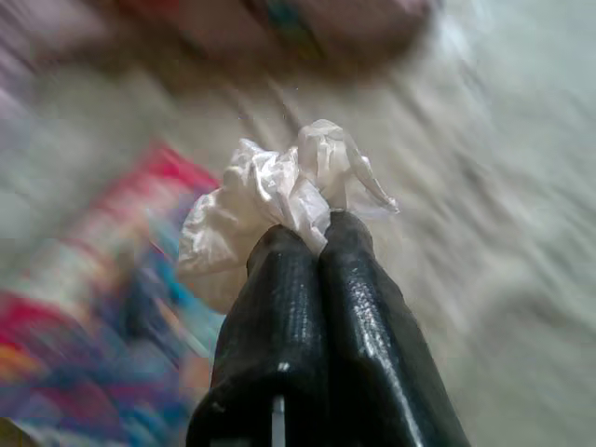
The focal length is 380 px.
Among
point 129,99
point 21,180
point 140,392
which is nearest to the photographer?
point 140,392

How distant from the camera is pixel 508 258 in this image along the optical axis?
0.931 ft

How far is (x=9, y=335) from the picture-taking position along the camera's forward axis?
0.22 meters

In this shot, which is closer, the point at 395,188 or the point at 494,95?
the point at 395,188

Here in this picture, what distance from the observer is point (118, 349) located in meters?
0.22

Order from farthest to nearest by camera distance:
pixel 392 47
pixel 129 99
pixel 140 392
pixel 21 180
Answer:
pixel 392 47
pixel 129 99
pixel 21 180
pixel 140 392

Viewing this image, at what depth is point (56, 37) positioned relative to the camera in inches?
11.39

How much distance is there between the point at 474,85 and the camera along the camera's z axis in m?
0.35

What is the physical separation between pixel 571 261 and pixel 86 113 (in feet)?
1.31

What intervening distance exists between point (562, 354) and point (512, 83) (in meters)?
0.25

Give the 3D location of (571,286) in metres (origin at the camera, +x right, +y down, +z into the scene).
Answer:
(0.211, 0.052, 0.278)

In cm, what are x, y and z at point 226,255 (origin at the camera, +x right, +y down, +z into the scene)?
(-1.9, 1.1, 10.5)

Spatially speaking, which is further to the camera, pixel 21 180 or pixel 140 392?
pixel 21 180

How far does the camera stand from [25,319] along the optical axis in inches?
8.85

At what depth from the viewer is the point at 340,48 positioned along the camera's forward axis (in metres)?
0.34

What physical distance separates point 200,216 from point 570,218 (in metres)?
0.32

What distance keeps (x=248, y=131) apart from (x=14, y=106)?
166mm

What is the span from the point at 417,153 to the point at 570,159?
143mm

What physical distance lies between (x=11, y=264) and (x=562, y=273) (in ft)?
1.29

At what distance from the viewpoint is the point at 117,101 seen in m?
0.30

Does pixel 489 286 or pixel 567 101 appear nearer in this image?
pixel 489 286

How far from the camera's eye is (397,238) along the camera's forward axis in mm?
282

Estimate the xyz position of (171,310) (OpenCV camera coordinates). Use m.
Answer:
(-0.077, 0.058, 0.232)
